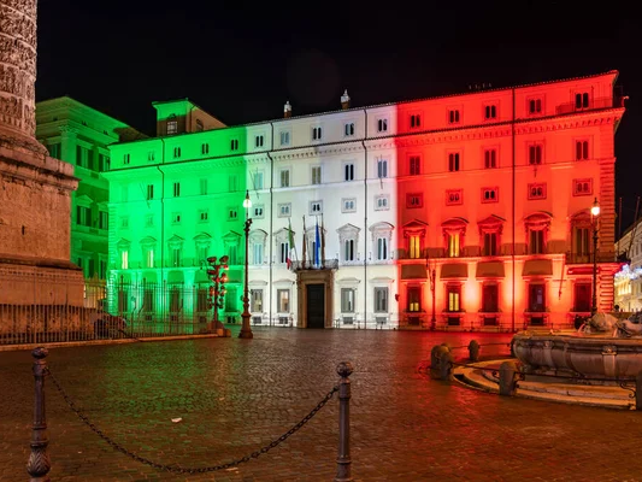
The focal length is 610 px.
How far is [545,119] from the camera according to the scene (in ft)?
121

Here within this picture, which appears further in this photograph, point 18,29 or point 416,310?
point 416,310

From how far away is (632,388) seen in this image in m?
9.65

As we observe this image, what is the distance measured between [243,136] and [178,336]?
23527 mm

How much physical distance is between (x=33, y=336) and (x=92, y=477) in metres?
14.6

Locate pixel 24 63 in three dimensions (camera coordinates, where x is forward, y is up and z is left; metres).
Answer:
(19.50, 5.64, 9.40)

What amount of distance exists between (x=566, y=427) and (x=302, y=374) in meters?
6.73

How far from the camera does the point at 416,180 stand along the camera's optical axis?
134 feet

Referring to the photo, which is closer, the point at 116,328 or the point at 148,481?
the point at 148,481

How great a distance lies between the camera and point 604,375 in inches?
400

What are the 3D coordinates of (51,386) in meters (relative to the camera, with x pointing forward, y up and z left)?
(10.53, -2.49, 4.63)

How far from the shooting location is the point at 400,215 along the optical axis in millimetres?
41137

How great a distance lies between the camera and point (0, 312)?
17.5 meters

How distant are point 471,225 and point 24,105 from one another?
27641 millimetres

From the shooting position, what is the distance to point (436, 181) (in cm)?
4027

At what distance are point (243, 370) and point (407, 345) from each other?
11253mm

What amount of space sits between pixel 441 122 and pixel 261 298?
1798cm

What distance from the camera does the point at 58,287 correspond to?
62.9 ft

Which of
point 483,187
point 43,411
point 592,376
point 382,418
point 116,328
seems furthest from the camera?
point 483,187

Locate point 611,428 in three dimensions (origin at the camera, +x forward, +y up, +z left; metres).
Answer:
(7.47, -2.33, -3.61)

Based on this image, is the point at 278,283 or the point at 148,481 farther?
the point at 278,283

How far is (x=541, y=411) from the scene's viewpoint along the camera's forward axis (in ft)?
28.2

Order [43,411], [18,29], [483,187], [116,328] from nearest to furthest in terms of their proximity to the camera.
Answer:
[43,411], [18,29], [116,328], [483,187]
